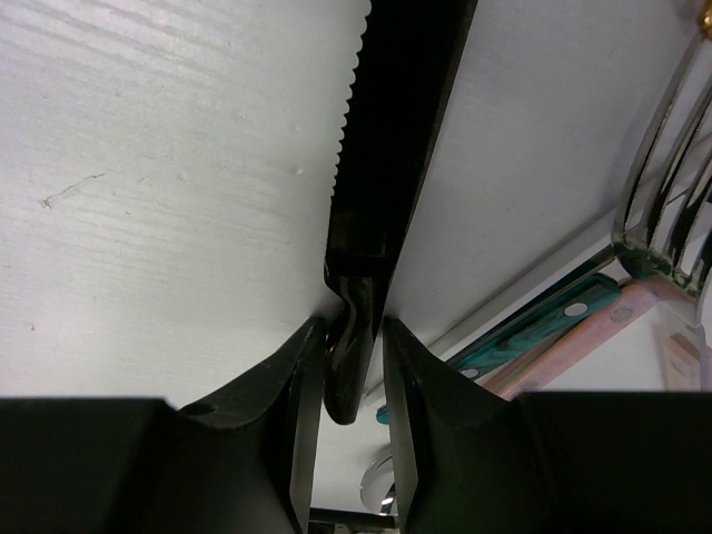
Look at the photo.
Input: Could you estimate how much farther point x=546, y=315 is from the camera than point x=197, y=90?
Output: 0.047 m
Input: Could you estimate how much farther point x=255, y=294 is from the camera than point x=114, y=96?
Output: 0.050 m
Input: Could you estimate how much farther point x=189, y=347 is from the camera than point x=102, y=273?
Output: 0.033 m
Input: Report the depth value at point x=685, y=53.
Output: 0.079 m
